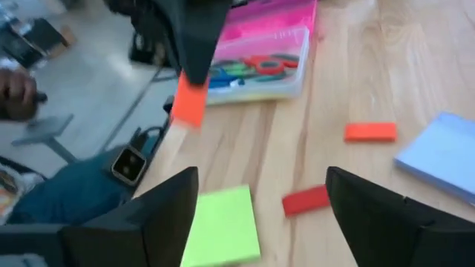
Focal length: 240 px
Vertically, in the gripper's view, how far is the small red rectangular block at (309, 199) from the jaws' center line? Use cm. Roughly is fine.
down 8
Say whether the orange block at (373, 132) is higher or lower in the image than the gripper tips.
Higher.
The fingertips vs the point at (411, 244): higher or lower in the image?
Higher.
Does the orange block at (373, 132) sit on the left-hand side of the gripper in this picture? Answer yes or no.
No.
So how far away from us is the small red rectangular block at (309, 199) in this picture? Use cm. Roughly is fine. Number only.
23
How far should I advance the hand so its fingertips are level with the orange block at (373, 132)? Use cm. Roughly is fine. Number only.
14
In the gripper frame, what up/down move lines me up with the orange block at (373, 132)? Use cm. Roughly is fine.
down 3
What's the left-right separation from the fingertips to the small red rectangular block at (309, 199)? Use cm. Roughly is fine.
right 6
